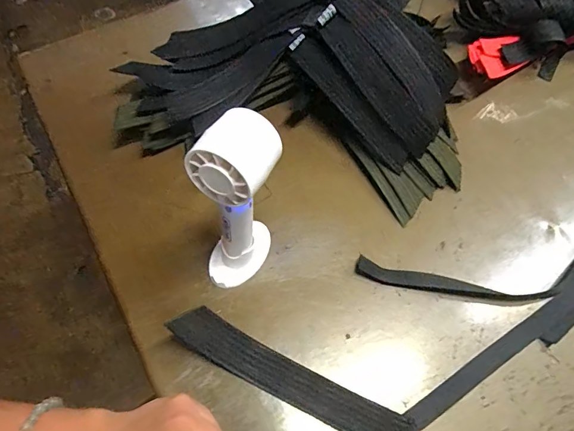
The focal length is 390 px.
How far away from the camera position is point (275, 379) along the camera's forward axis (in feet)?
1.06

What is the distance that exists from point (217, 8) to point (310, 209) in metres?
0.39

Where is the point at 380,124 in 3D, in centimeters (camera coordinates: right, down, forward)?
(10.1, -9.8, 42.4)

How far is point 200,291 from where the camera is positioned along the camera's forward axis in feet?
1.18

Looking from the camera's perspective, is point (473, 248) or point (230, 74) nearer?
point (473, 248)

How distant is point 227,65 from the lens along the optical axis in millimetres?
440

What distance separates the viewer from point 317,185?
1.397 ft

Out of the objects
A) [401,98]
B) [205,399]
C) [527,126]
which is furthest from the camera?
[527,126]

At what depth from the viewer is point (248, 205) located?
304 millimetres

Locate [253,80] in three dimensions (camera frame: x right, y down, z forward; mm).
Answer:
(-37, -151, 439)

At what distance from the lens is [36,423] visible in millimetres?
291

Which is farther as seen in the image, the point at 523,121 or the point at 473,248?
the point at 523,121

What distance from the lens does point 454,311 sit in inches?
13.81

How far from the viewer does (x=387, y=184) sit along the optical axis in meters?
0.41

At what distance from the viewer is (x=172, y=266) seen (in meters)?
0.38

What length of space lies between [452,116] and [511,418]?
0.31 meters

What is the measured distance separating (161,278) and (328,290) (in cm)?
16.0

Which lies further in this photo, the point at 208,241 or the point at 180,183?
the point at 180,183

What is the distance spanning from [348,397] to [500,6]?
0.53 meters

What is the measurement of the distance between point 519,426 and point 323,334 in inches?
6.47

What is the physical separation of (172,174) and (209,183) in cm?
18.3

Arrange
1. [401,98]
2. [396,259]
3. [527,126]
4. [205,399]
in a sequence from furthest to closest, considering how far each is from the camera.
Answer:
[527,126] > [401,98] > [396,259] > [205,399]

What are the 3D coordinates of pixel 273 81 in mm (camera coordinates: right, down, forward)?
(-16, -151, 443)
